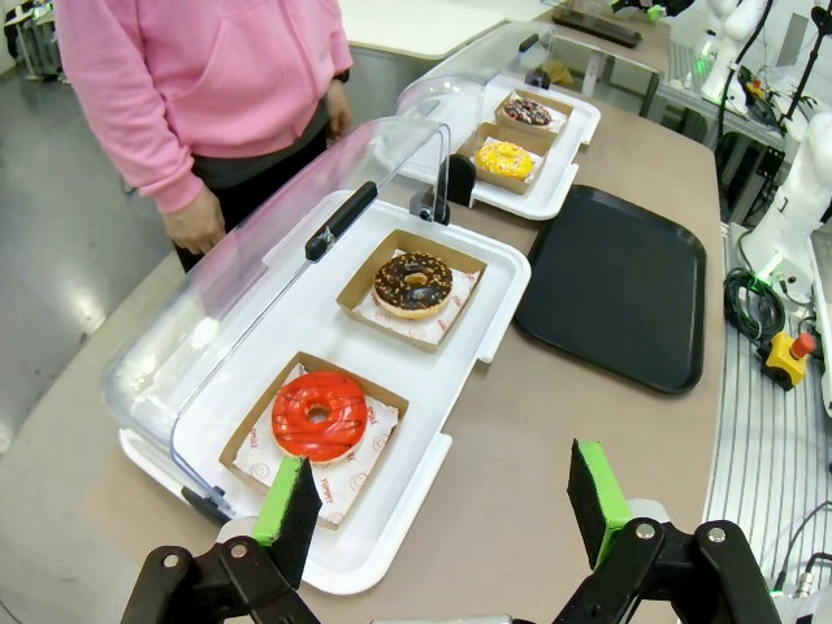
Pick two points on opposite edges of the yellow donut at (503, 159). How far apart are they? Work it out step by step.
Physical size ~ 9.0 cm
Opposite edges: (479, 150), (532, 168)
Size in pixels = sqrt((532 - 479)**2 + (168 - 150)**2) = 56 px
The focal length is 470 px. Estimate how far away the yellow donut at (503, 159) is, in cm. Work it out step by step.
Distance from the camera = focal length * physical size / size in pixels = 470 * 9.0 / 56 = 75.5 cm
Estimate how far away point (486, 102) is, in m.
0.899
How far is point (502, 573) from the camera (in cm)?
38.3
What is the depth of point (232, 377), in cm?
48.1
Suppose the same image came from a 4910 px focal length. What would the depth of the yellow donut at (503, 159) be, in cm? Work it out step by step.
Distance from the camera = focal length * physical size / size in pixels = 4910 * 9.0 / 56 = 789.1 cm
